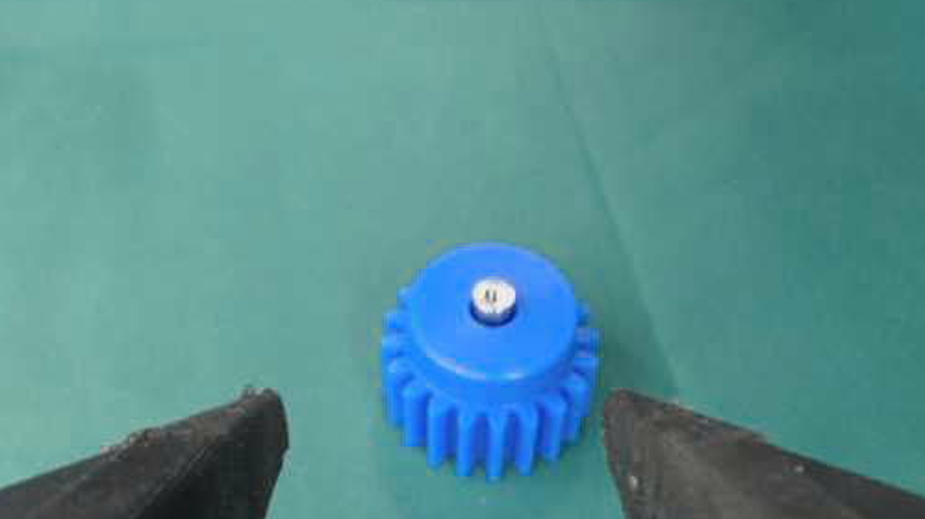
From this photo, how wide is the small gear?
[A] 0.062 meters
[B] 0.108 meters
[C] 0.036 meters
Answer: A
So how far away from us is the small gear in this picture?
[A] 0.334 meters
[B] 0.191 meters
[C] 0.585 meters
[D] 1.022 meters
Answer: A
